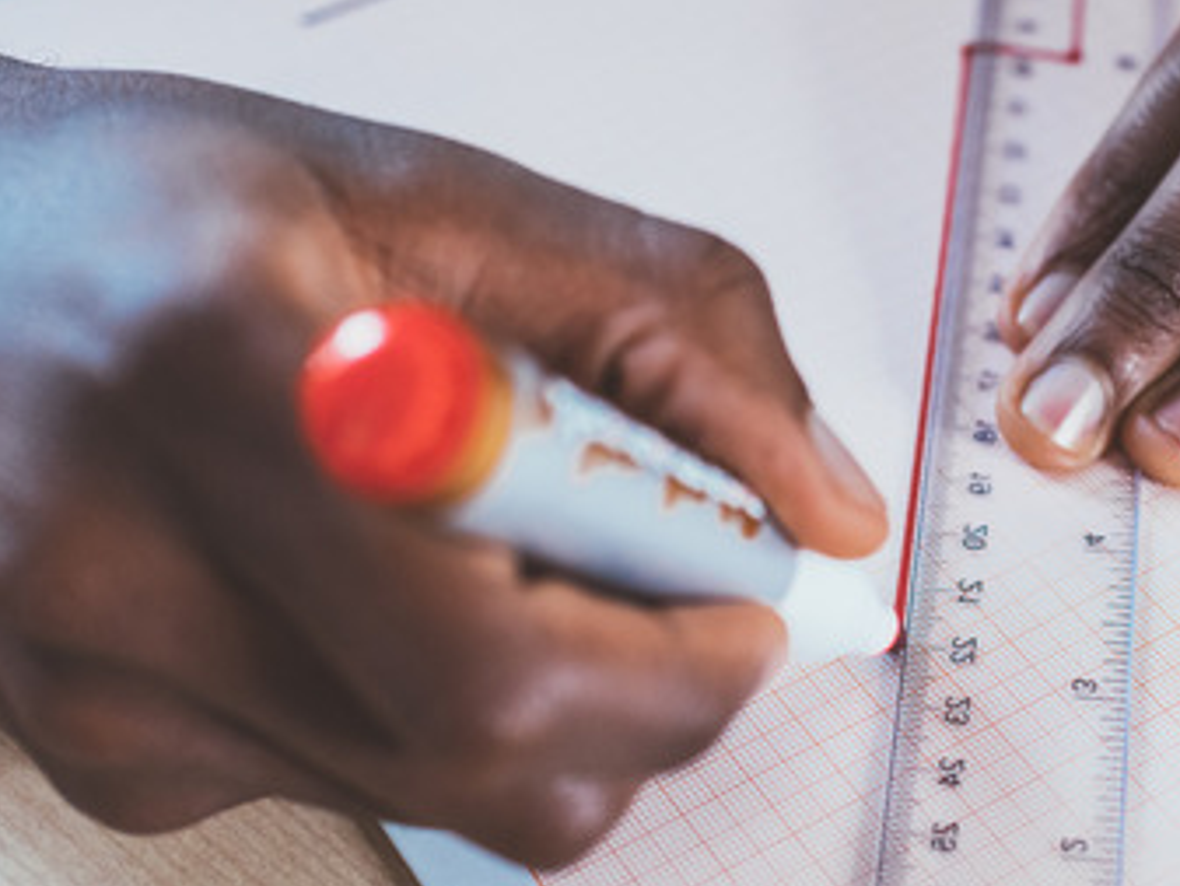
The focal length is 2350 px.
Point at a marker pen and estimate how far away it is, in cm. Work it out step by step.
Position in the image: (558, 474)
Edge pixels: (313, 362), (894, 635)
Size in the image = sqrt((894 - 313)^2 + (635 - 362)^2) = 642 px
Physical size: about 9.2 cm
Depth = focal length * physical size / size in the image = 2350 * 9.2 / 642 = 33.7 cm
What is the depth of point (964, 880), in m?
0.423
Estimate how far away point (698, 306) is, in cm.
39.3
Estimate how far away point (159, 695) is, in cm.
37.5
